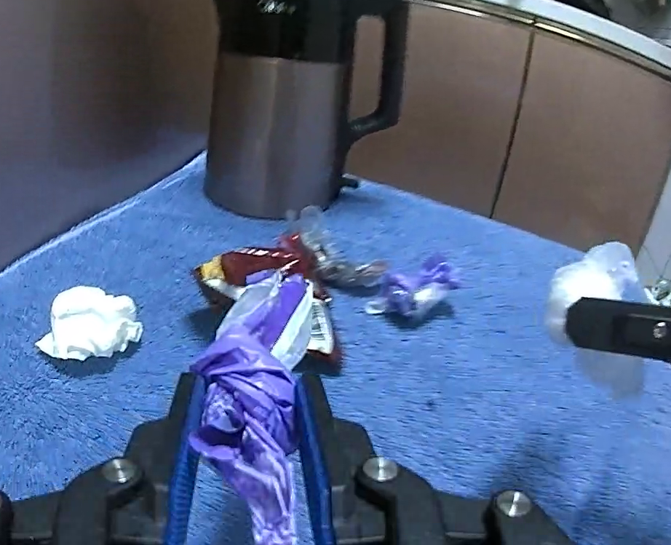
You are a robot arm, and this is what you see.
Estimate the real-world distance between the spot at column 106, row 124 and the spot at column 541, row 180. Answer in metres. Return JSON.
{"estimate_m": 1.024}
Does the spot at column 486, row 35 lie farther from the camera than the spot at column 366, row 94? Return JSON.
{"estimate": false}
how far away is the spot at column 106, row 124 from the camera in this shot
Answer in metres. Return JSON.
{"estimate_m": 0.388}
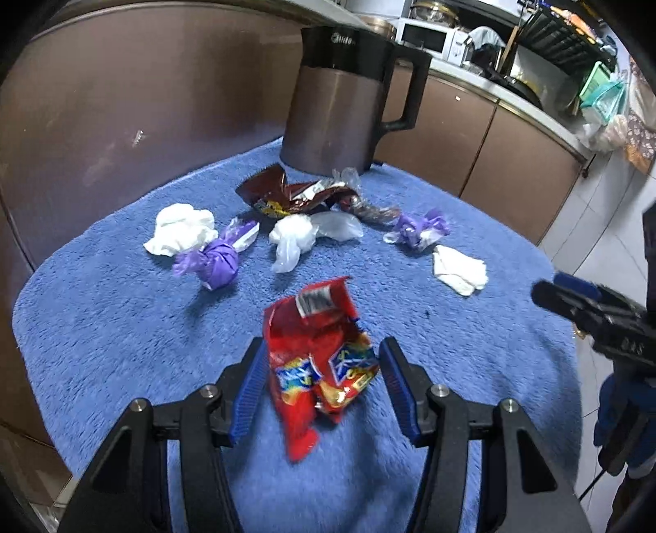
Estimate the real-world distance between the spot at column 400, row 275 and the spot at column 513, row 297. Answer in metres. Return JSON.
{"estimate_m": 0.159}
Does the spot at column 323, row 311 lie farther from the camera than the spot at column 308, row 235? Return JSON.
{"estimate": false}
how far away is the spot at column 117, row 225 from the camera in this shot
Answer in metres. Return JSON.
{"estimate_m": 0.209}
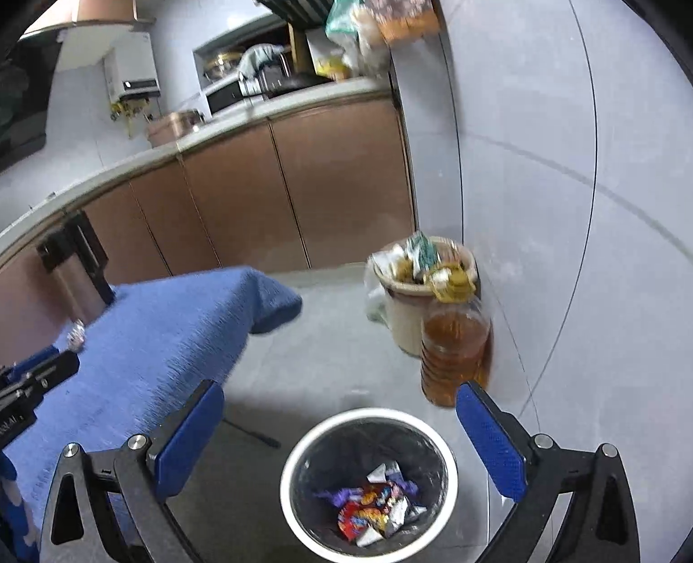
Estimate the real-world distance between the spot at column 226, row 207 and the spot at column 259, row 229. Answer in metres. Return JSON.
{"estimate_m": 0.178}
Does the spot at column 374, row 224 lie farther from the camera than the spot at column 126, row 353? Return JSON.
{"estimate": true}
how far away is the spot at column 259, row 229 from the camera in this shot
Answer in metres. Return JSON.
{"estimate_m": 1.119}
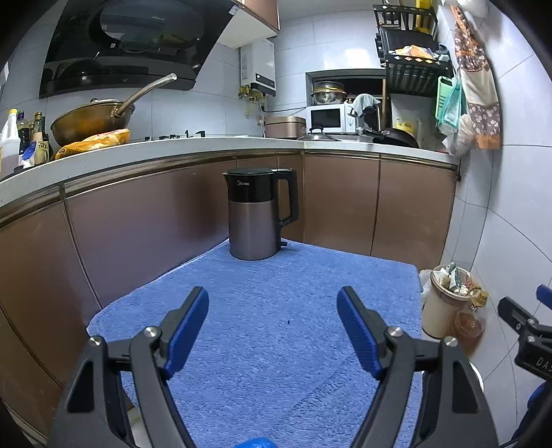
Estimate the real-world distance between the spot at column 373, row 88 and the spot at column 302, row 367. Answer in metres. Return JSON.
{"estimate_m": 2.001}
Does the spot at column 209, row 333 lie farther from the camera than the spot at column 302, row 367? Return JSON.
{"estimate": true}
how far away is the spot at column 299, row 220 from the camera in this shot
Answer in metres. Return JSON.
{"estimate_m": 1.270}
